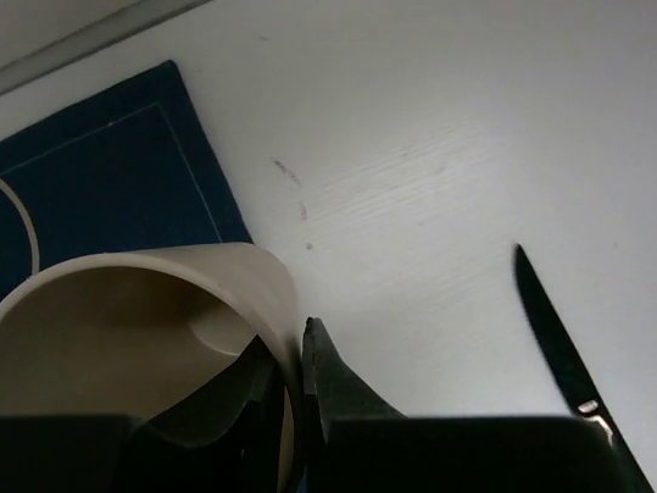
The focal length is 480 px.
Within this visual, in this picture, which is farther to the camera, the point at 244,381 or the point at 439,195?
the point at 439,195

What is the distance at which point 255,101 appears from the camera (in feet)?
1.02

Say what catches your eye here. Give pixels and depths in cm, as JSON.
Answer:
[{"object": "knife", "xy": [561, 349], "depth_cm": 30.0}, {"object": "cup", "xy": [104, 325], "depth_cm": 15.8}]

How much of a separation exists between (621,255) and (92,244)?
0.34 metres

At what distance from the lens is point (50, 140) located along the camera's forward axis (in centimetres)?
31.2

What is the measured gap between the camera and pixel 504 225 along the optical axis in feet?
1.00

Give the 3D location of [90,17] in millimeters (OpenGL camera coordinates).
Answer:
(-155, 149, -313)

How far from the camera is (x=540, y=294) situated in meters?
0.30

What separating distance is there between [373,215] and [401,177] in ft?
0.10

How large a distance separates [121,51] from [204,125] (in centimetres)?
7.4

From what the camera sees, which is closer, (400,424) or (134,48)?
(400,424)

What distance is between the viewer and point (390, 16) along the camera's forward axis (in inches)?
12.28

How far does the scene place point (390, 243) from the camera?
1.002 feet

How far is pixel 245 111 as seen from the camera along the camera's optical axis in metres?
0.31

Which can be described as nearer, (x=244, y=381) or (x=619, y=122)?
(x=244, y=381)

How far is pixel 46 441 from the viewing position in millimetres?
32

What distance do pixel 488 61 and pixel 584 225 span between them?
0.12 m

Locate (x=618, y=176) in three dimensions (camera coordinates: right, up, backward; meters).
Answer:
(0.180, 0.043, -0.304)
